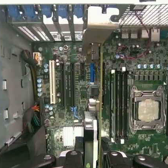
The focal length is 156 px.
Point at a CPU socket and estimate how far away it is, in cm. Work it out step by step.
Pixel: (148, 109)
Opposite edges: (146, 91), (147, 129)
Span in the image = sqrt((147 - 146)^2 + (129 - 91)^2) = 38 px
Actual span: about 8.2 cm
Depth = focal length * actual span / span in the image = 156 * 8.2 / 38 = 33.7 cm
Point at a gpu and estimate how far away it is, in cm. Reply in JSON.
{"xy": [90, 130], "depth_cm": 12.8}
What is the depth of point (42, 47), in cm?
31.5
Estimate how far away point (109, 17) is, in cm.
11.3
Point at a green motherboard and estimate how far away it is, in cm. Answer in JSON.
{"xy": [147, 55], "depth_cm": 32.2}
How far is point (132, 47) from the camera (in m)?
0.315
